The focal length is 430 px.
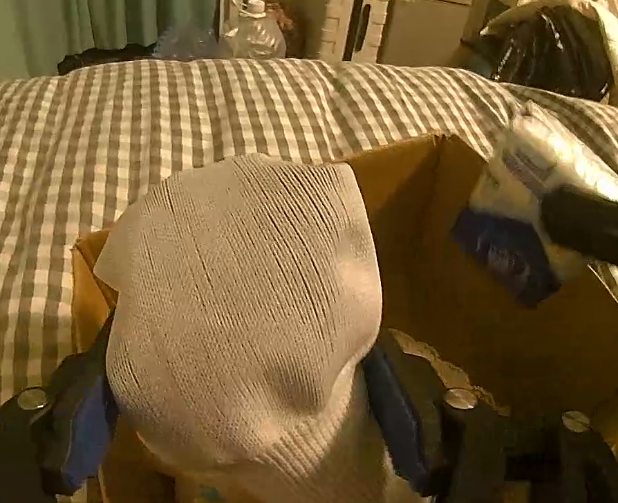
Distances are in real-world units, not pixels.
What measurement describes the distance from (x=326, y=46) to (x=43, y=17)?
1170mm

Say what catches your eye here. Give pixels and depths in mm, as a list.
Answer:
- open cardboard box [522, 342]: 219 mm
- white knit sock [255, 307]: 85 mm

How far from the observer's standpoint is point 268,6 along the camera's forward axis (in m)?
1.593

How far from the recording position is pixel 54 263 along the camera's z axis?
0.242 metres

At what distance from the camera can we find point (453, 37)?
1696 millimetres

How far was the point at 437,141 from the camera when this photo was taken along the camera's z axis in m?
0.238

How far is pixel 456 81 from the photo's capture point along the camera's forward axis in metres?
0.475

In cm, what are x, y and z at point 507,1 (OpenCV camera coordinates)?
(98.7, -112.0, 159.8)

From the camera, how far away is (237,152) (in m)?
0.339

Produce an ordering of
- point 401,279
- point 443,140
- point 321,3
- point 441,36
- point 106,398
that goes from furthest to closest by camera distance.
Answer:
point 441,36, point 321,3, point 401,279, point 443,140, point 106,398

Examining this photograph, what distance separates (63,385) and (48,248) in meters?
0.213

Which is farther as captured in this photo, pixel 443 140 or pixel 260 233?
pixel 443 140

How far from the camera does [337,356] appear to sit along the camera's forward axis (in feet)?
0.286

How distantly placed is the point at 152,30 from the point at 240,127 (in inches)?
71.80

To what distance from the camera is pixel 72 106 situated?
1.153ft

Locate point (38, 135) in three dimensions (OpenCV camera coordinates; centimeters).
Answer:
(-24.4, -10.2, 32.0)

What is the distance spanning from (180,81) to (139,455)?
0.365m

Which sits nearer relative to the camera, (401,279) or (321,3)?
(401,279)
